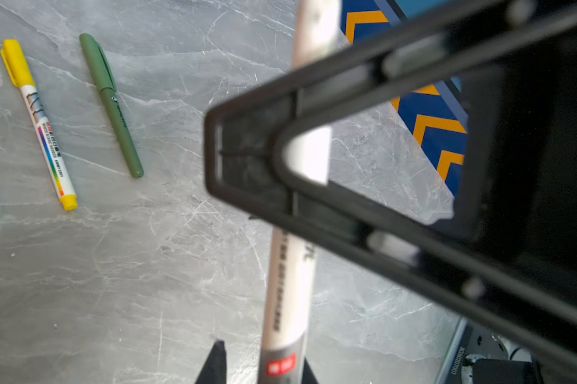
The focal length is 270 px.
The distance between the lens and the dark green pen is 25 centimetres.
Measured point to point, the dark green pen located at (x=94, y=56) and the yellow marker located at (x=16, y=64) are 6 centimetres apart.
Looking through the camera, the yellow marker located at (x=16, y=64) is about 21 centimetres away.
